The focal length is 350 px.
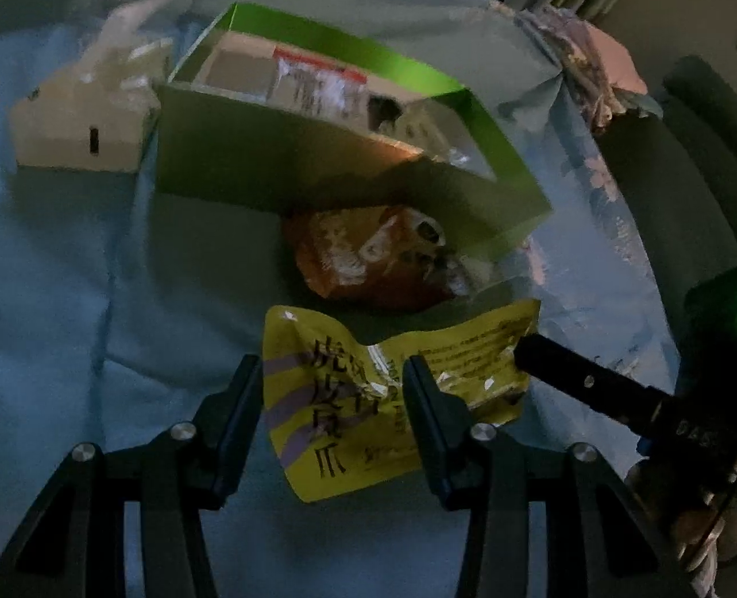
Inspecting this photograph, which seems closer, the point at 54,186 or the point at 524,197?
the point at 54,186

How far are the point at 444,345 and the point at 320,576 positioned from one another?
114 millimetres

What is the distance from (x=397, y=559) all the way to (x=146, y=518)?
0.411 feet

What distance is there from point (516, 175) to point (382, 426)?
0.242 metres

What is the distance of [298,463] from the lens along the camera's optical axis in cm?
11.7

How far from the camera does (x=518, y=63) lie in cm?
52.7

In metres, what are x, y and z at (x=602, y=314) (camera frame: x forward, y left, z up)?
(0.349, -0.276, -0.022)

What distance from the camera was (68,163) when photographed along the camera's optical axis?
0.136 metres

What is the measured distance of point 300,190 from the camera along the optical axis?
18.9cm

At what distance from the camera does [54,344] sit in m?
0.104

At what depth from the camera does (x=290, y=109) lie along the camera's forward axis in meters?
0.145

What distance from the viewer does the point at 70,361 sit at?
0.347 feet

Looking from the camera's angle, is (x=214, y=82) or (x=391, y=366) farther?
(x=214, y=82)

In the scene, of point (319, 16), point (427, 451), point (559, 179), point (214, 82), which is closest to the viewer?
point (427, 451)

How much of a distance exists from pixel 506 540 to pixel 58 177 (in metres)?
0.246

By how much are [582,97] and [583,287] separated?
21.45 inches

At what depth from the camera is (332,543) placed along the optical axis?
0.398 feet

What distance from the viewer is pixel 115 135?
0.138m

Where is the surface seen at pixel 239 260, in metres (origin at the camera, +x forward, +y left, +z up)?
(0.171, 0.066, 0.019)

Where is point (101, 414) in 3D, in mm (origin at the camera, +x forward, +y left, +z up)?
(105, 104, -48)

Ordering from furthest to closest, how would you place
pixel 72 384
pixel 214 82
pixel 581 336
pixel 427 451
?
pixel 581 336, pixel 214 82, pixel 72 384, pixel 427 451

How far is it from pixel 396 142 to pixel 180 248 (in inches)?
4.91
